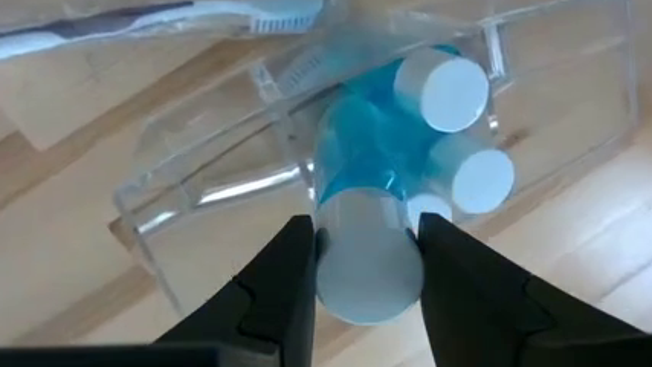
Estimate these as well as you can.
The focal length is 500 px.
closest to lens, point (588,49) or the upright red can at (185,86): not in frame
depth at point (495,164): 18.0 centimeters
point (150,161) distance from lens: 23.0 centimeters
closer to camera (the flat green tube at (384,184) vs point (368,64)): no flat green tube in this image
